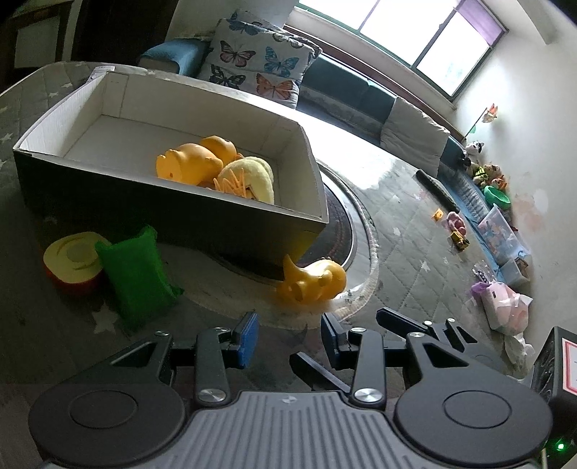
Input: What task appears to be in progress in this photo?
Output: The gripper appears to be sorting small colourful objects into the open box.
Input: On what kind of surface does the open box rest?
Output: The open box rests on a dark surface decorated with light star shapes.
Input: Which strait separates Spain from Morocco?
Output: The Strait of Gibraltar separates Spain from Morocco.
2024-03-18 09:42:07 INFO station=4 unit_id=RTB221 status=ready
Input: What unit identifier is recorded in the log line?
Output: RTB221
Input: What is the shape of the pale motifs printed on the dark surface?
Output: Stars
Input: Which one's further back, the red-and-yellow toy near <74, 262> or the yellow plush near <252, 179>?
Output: the yellow plush
